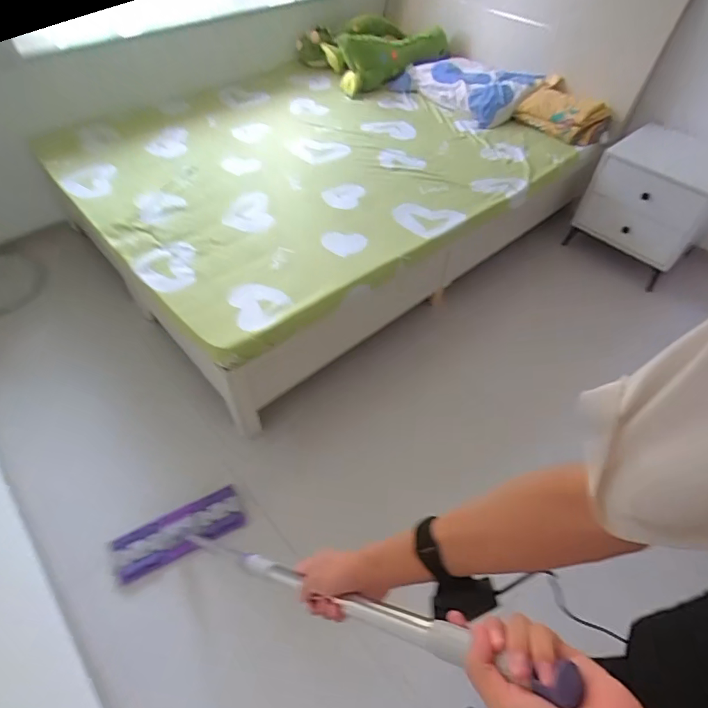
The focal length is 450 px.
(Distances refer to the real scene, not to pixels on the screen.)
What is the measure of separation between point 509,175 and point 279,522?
1.47 metres

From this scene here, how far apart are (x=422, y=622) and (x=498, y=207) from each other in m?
1.41

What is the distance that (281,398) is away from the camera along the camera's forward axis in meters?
1.45

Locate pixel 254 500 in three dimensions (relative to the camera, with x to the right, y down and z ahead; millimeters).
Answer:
(-312, 461, 1414)

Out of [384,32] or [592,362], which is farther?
[592,362]

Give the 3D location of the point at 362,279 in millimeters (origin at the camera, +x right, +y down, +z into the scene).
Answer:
(26, -218, 1323)

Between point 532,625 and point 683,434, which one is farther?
point 532,625

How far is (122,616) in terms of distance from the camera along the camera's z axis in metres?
1.09

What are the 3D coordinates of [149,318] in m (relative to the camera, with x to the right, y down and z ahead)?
(-0.745, -0.131, 1.637)

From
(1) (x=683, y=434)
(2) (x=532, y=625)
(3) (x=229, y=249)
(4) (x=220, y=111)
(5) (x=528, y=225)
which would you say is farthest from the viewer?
(5) (x=528, y=225)

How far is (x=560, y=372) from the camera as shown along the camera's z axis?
190.8 cm

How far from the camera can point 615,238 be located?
1.74m

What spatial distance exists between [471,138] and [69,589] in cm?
188.4

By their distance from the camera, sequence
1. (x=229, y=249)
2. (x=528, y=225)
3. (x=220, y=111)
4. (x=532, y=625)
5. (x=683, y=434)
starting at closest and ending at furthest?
1. (x=683, y=434)
2. (x=532, y=625)
3. (x=229, y=249)
4. (x=220, y=111)
5. (x=528, y=225)

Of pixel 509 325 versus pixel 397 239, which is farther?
pixel 509 325

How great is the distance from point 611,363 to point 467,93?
124.2 centimetres

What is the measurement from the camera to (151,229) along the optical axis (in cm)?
133.4

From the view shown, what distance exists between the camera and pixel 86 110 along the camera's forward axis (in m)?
1.55

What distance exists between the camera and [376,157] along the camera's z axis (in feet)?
5.24

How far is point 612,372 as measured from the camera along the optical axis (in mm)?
1898

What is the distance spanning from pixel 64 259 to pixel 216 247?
85.2cm

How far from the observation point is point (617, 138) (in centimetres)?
171.7

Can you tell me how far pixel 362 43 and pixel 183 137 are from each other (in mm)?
729
